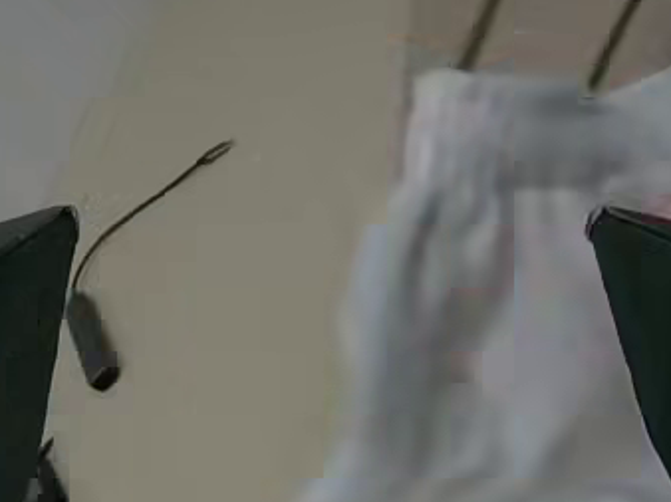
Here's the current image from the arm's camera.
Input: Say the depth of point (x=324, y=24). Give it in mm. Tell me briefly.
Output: From where the picture was taken, point (x=324, y=24) is about 646mm away.
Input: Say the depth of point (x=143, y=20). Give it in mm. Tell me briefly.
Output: From where the picture was taken, point (x=143, y=20) is about 877mm away.
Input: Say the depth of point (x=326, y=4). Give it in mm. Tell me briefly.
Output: From where the picture was taken, point (x=326, y=4) is about 666mm away.
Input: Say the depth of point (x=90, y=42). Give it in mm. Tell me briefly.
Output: From where the picture was taken, point (x=90, y=42) is about 802mm away.
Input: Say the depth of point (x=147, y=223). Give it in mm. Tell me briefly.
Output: From where the picture was taken, point (x=147, y=223) is about 645mm away.
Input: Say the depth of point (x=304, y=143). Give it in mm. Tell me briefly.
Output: From where the picture was taken, point (x=304, y=143) is about 570mm away.
